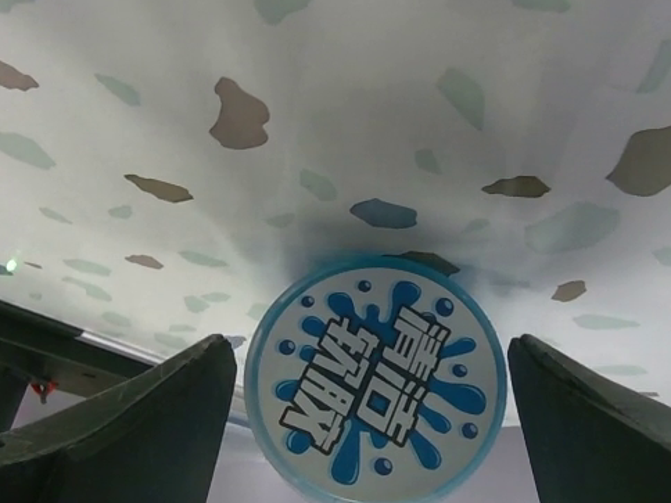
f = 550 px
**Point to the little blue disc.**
(377, 388)

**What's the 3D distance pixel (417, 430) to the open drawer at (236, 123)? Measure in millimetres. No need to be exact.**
I'd need a view that shows the open drawer, and this one doesn't.

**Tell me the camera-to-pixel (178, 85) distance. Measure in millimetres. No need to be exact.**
about 101 millimetres

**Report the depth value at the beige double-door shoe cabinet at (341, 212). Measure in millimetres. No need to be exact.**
No beige double-door shoe cabinet in view, so I can't say.

